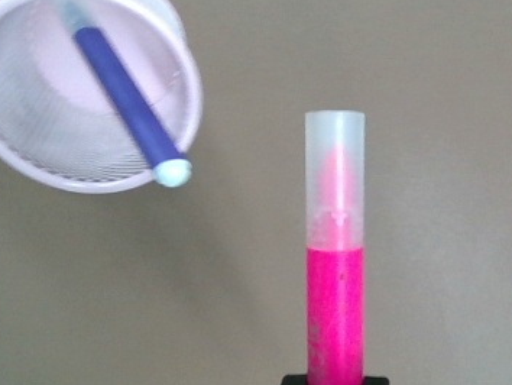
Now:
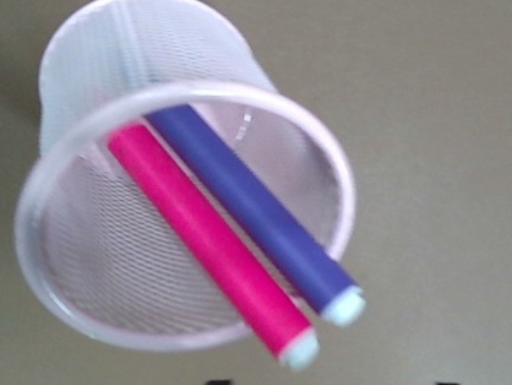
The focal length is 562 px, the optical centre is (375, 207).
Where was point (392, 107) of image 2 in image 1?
[302, 68]
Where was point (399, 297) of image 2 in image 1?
hidden
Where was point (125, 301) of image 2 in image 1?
[45, 154]
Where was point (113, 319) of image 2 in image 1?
[30, 156]
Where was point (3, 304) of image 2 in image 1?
[4, 209]
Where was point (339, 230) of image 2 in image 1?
[191, 109]
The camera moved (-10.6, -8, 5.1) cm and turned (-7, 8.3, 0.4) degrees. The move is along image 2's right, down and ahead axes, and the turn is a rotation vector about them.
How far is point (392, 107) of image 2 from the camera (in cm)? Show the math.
Same point in image 1: (302, 68)
Lens distortion: small
Without the rotation = (302, 68) rotated by (7, -8.3, -0.4) degrees = (211, -12)
Parallax in x = 211 − 392 = -181 px
Pixels from centre = 211 − 375 = -164 px
Depth = (focal length × move right − pixels from centre × move ahead) / parallax = (562 × (-10.6) − (-164) × 5.1) / (-181) = (-5957.2 − (-836.4)) / (-181) = -5120.8 / (-181) = 28.3 cm
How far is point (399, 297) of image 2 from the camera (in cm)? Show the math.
Same point in image 1: hidden, so can't triangulate
Depth by eye ≈ 36.9 cm
